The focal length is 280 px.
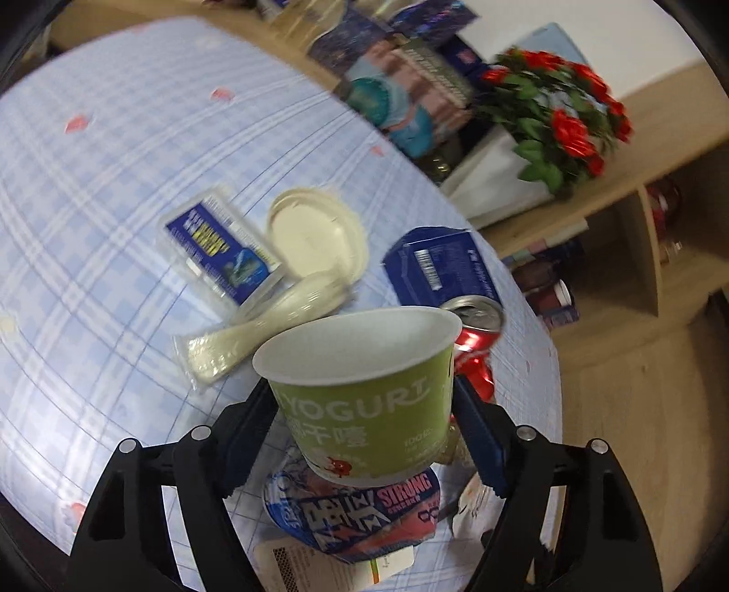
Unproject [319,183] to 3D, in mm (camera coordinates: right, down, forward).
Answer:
(-42, -117, 257)

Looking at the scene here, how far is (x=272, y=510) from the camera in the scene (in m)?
0.11

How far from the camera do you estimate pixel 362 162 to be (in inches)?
12.69

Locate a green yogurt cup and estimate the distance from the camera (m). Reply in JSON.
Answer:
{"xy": [364, 392], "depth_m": 0.077}

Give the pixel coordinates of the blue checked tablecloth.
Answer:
(91, 191)

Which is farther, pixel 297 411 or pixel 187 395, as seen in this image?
pixel 187 395

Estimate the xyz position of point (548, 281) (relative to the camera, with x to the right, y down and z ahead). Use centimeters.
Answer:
(46.6, -5.4, 59.0)

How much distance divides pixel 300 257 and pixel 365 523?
7.52 inches

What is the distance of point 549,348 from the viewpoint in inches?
23.58

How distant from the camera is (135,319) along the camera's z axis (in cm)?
12.1

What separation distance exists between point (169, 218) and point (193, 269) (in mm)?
36

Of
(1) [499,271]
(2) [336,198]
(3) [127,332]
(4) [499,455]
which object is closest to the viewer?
(4) [499,455]

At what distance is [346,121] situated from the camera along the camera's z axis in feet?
1.12

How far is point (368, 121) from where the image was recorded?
394 mm

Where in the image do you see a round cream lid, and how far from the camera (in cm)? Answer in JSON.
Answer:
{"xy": [315, 236], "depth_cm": 22.8}

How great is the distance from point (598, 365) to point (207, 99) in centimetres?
106.5

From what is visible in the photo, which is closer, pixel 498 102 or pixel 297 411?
pixel 297 411

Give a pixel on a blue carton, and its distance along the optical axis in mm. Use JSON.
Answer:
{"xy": [437, 268], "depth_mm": 257}

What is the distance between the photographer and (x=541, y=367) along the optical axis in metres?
0.51

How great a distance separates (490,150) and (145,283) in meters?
0.52

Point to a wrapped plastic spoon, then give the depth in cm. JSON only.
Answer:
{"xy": [259, 327], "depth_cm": 15.6}

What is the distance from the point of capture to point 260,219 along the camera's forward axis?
200 millimetres

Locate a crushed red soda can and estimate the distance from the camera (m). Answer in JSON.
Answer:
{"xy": [474, 346], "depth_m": 0.184}
